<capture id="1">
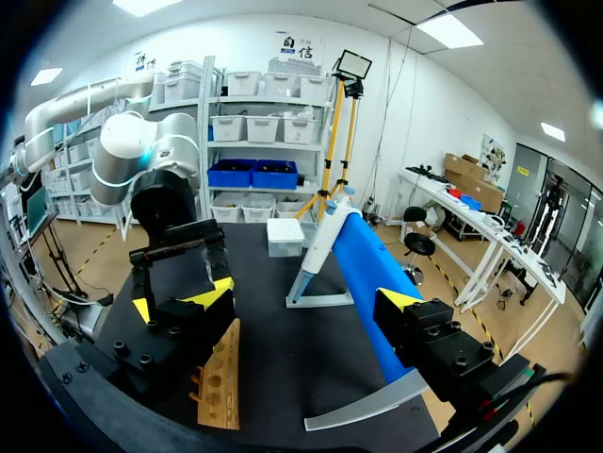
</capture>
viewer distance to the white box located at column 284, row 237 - 58.0 cm
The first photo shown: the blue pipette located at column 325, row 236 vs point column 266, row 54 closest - the blue pipette located at column 325, row 236
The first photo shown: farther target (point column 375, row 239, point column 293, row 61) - point column 293, row 61
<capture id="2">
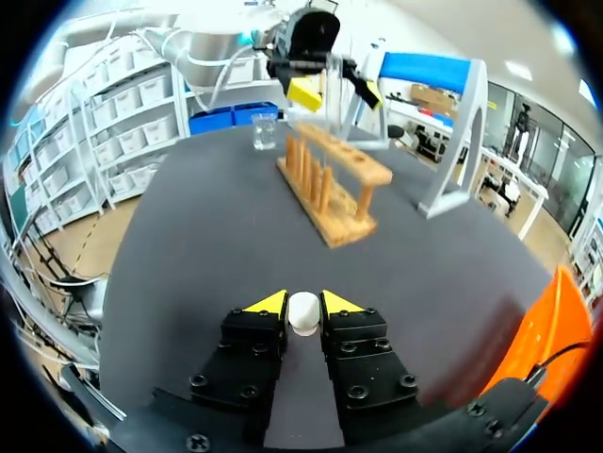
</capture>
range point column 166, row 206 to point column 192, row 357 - 26.1 cm
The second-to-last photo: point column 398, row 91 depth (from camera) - 201.4 cm
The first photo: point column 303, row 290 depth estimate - 34.0 cm
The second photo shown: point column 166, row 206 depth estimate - 28.5 cm
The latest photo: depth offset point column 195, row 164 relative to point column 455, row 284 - 23.6 cm
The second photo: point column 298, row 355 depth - 13.5 cm
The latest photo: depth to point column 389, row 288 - 18.3 cm
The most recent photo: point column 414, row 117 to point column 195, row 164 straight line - 208.7 cm
